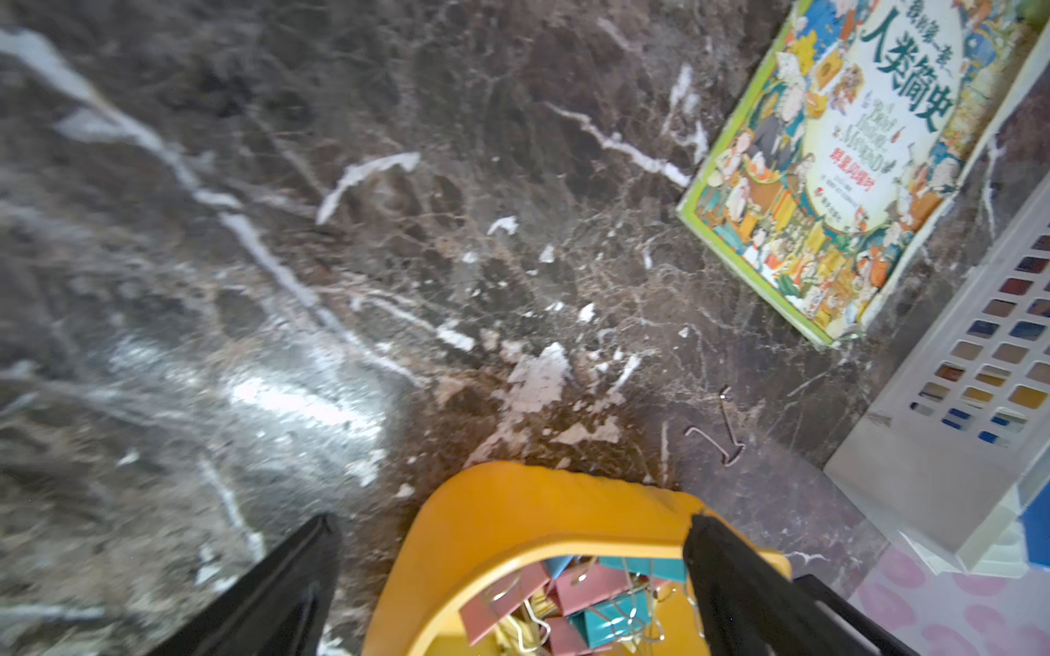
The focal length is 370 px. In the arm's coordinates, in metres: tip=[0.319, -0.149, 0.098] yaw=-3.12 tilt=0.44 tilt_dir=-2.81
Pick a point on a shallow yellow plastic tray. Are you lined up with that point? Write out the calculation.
Shallow yellow plastic tray: at (508, 515)
Where the gripper would land: (437, 386)
Gap right in the image ≈ 0.015 m
Gap up in the image ≈ -0.035 m
Image right, in the arm's axes = (cos(yaw), sin(yaw)) = (cos(-3.12), sin(-3.12)) = (-1.000, -0.022)
Image up, in the arm's axes = (-sin(yaw), cos(yaw)) = (0.022, -1.000)
Move = gap right · image right + gap up · image up = 0.015 · (-1.000, -0.022) + (-0.035) · (0.022, -1.000) = (-0.016, 0.035) m
Target = tip + move = (0.319, -0.149) + (-0.016, 0.035) = (0.303, -0.114) m
Distance to move = √((-0.016)² + 0.035²) = 0.038 m
Lined up (within 0.02 m)? 0.038 ≥ 0.02, so no
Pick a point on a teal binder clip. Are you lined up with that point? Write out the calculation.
Teal binder clip: at (607, 622)
Where the gripper would land: (437, 386)
Gap right in the image ≈ 0.086 m
Gap up in the image ≈ -0.156 m
Image right, in the arm's axes = (cos(yaw), sin(yaw)) = (cos(-3.12), sin(-3.12)) = (-1.000, -0.022)
Image up, in the arm's axes = (-sin(yaw), cos(yaw)) = (0.022, -1.000)
Move = gap right · image right + gap up · image up = 0.086 · (-1.000, -0.022) + (-0.156) · (0.022, -1.000) = (-0.089, 0.154) m
Target = tip + move = (0.319, -0.149) + (-0.089, 0.154) = (0.230, 0.005) m
Distance to move = √((-0.089)² + 0.154²) = 0.178 m
Lined up (within 0.02 m)? 0.178 ≥ 0.02, so no
